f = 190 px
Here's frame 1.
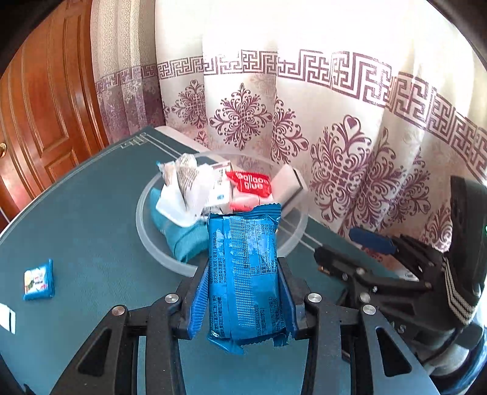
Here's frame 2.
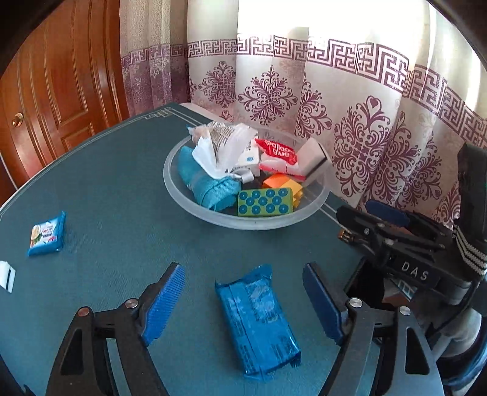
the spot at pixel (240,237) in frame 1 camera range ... 11 cm
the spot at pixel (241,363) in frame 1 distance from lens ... 14 cm
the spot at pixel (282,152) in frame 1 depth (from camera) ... 29 cm
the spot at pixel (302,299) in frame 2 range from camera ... 16 cm
